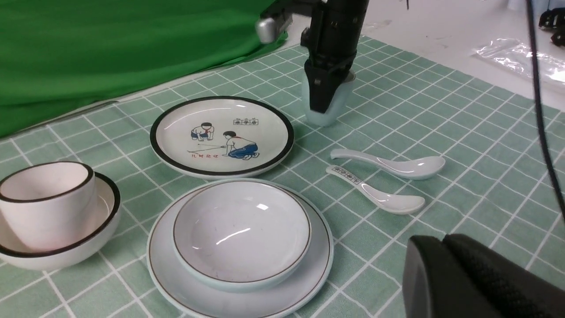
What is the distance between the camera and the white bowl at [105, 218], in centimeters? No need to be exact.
37
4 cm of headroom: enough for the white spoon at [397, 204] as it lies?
yes
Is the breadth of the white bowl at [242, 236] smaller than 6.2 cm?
no
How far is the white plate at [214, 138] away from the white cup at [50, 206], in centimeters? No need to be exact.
25
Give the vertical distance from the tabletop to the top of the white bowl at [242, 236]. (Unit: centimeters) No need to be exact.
5
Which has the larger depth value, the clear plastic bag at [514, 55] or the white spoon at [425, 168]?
clear plastic bag
